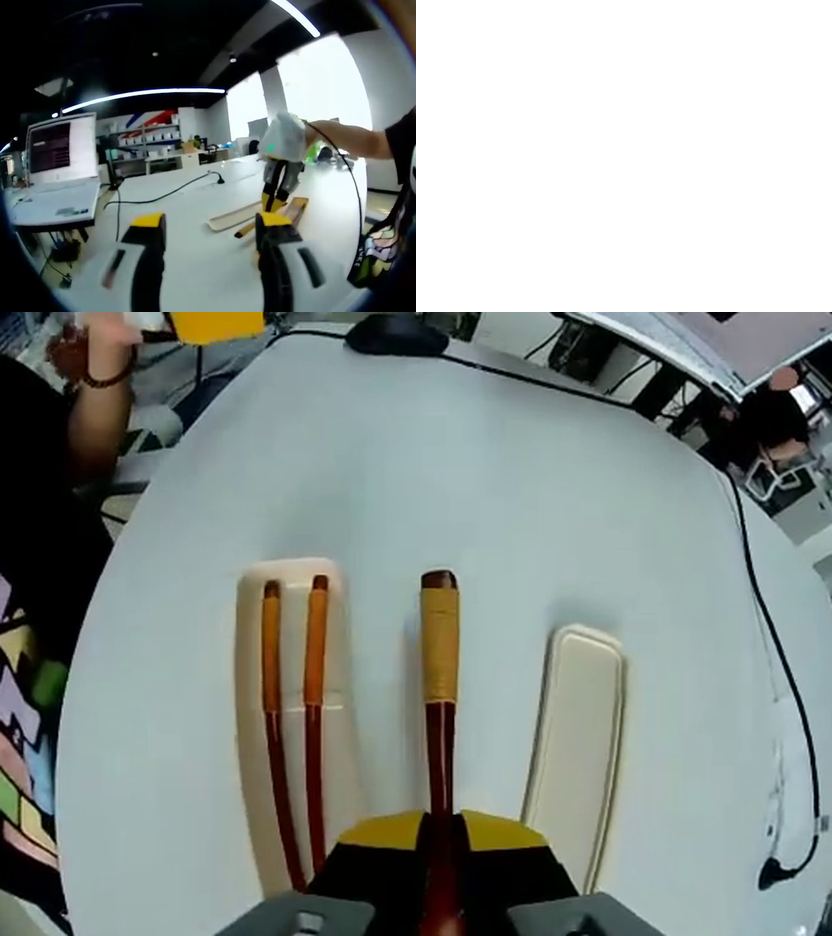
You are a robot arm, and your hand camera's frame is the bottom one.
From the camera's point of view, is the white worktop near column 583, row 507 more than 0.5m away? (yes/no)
No
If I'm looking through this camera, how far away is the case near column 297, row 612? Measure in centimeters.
16.8cm
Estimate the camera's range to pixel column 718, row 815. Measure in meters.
0.160m
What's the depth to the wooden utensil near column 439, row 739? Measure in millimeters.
126mm
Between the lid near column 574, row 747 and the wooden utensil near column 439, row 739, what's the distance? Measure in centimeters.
8.8cm
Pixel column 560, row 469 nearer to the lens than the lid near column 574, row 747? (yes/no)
No
